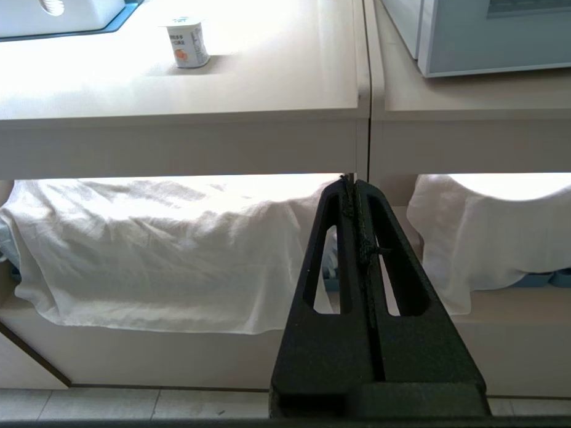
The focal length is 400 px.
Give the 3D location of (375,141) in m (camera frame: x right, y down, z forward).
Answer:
(0.113, -0.092, 0.498)

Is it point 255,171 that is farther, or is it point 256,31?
point 256,31

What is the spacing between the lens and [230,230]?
2.661 ft

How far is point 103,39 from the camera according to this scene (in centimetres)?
72.5

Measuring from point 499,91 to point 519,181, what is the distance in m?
0.306

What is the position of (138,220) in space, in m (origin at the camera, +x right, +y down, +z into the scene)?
(-0.303, 0.013, 0.859)

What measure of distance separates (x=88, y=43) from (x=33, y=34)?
13.3 centimetres

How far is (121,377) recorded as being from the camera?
1.140 metres

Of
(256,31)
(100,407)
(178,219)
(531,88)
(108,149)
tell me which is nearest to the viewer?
(531,88)

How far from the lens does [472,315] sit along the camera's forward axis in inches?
31.31

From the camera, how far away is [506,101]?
1.472ft

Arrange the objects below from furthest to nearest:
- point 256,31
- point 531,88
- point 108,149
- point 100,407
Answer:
point 100,407
point 256,31
point 108,149
point 531,88

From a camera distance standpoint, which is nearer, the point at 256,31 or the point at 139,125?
the point at 139,125

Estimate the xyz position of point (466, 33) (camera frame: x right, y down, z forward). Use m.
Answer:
(0.208, -0.209, 0.444)

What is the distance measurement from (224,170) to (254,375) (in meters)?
0.691

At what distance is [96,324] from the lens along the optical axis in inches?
35.55

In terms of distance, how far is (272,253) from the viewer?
2.632ft

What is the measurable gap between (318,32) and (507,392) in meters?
1.003

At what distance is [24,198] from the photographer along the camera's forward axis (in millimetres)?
934

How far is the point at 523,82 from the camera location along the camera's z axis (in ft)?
1.545

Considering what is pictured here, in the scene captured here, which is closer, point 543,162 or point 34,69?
point 543,162

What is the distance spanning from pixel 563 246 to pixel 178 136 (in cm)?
71.7

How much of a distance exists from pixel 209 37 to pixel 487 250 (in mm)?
639
